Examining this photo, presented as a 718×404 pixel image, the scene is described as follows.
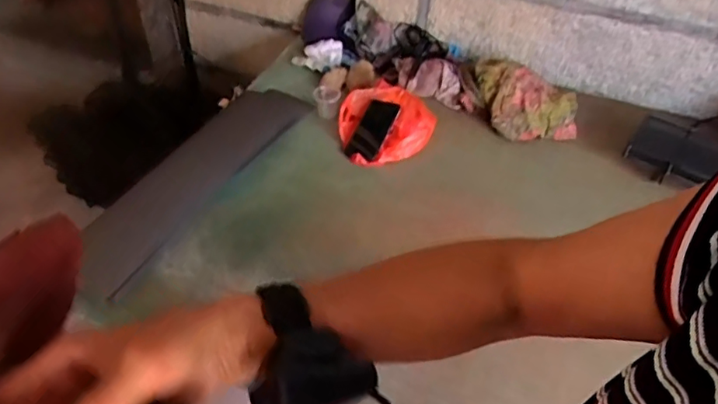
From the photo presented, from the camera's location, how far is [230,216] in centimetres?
107.4

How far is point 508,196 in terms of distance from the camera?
122.5 centimetres

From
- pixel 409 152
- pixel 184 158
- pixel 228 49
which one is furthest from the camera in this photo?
pixel 228 49

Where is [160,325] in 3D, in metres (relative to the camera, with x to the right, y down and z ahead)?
(-0.099, 0.062, 0.286)

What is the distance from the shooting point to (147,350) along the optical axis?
272 millimetres

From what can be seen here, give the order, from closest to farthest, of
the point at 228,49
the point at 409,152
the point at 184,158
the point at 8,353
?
the point at 8,353 → the point at 184,158 → the point at 409,152 → the point at 228,49

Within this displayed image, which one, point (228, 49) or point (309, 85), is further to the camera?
point (228, 49)

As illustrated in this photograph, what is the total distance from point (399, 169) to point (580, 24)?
527mm

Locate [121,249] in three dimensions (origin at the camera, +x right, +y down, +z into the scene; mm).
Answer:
(-431, 87, 1036)

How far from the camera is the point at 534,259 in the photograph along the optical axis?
36.0 centimetres

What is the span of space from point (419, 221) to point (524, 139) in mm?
292

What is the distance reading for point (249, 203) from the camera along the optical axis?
3.573 ft

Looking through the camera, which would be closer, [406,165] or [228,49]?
[406,165]

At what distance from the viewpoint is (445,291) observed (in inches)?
14.79

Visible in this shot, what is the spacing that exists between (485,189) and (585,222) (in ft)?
0.76

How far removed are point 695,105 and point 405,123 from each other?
2.451ft

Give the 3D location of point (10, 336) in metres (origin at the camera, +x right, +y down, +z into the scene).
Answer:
(-0.181, 0.070, 0.297)

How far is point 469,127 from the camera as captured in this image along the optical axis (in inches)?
46.85

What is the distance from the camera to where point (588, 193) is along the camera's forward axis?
120.2 cm

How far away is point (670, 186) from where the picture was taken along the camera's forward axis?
1201 mm

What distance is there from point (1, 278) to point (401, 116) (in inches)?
37.39

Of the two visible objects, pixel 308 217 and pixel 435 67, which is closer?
pixel 308 217

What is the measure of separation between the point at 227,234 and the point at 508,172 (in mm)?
593
